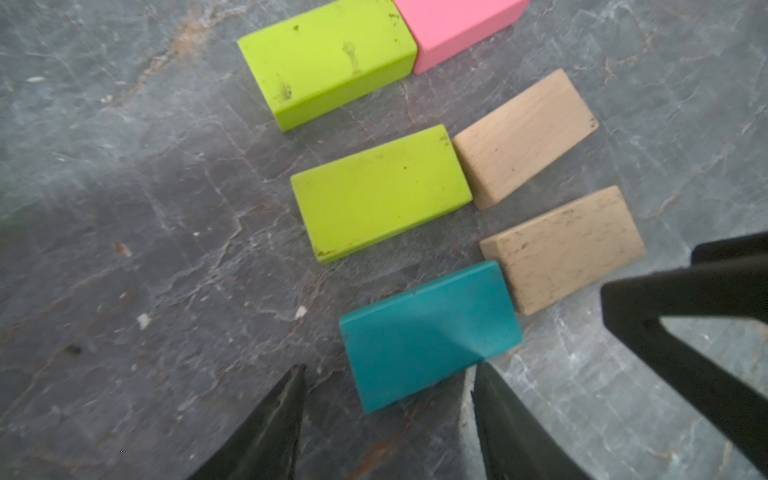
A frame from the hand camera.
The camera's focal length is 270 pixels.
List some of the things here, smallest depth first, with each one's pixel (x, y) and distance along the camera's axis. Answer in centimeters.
- teal block: [398, 347], 9.1 cm
- lime green block: [350, 204], 9.3 cm
- lime green block: [307, 66], 9.7 cm
- natural wooden block: [544, 259], 10.4 cm
- natural wooden block: [501, 151], 10.5 cm
- pink block: [441, 29], 10.7 cm

